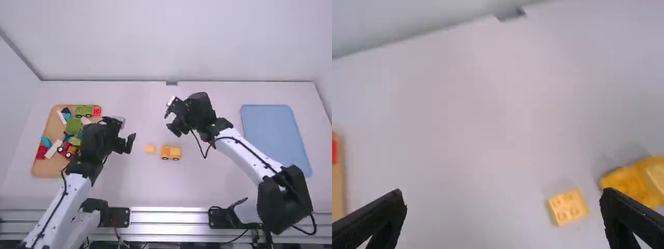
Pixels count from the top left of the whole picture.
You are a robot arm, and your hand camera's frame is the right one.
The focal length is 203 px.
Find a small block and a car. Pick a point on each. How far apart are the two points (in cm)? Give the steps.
Small block: at (569, 207), depth ≈ 24.2 cm
Car: at (630, 185), depth ≈ 25.1 cm
Difference in the image plane ≈ 8.3 cm
Depth difference = 25.1 − 24.2 = 0.9 cm
Straight-line distance = √(difference in the image plane² + depth difference²) = √(8.3² + 0.9²) = 8.3 cm
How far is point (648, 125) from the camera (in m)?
0.323
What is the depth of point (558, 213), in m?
0.236
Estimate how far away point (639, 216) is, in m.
0.069
